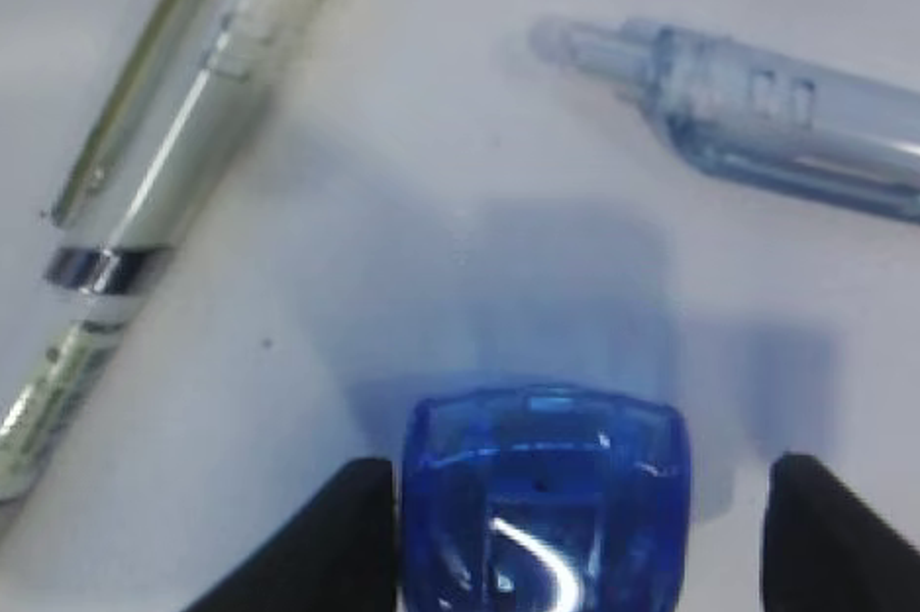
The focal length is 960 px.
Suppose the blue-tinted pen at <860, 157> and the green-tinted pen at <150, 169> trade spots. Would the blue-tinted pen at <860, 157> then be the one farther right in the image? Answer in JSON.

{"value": "no"}

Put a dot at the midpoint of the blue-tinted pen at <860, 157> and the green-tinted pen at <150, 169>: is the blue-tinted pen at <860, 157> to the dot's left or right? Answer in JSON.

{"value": "right"}

